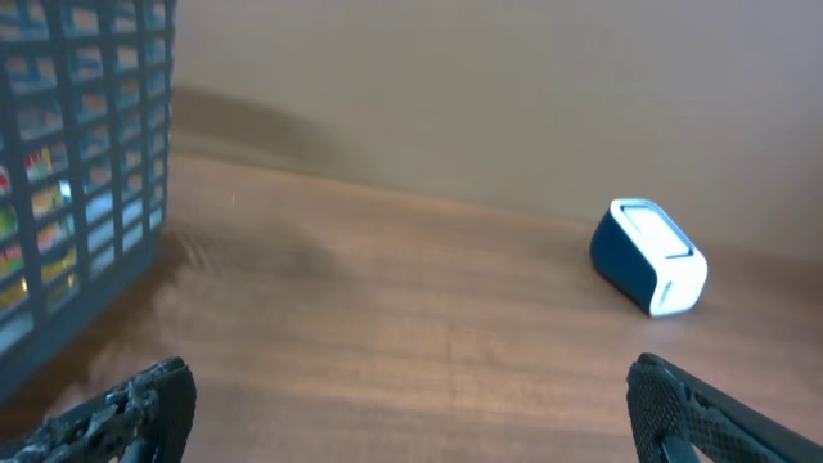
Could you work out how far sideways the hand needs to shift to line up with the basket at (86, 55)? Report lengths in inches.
left 7.1
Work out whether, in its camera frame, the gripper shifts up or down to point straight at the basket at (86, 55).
up
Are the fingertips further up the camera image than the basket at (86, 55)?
no
